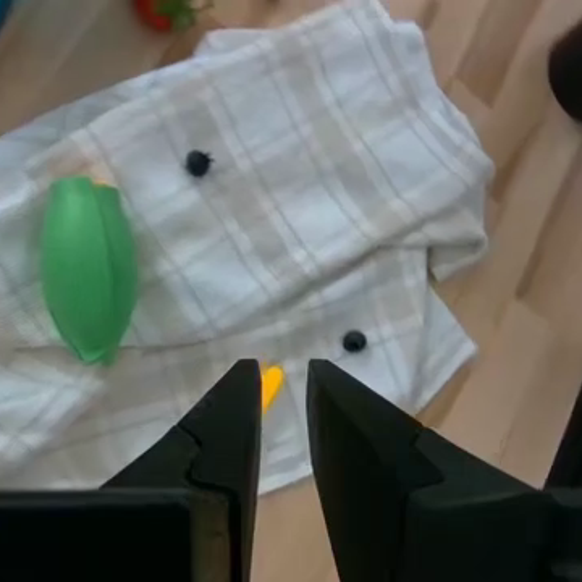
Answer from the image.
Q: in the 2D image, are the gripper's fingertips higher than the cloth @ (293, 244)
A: No.
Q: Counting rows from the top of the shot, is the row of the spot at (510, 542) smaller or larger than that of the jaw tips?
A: Larger.
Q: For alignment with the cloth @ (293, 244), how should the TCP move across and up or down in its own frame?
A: Right: 2 centimetres / down: 3 centimetres.
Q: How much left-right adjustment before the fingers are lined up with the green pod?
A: Left: 8 centimetres.
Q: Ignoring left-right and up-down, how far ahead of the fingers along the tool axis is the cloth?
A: 22 centimetres.
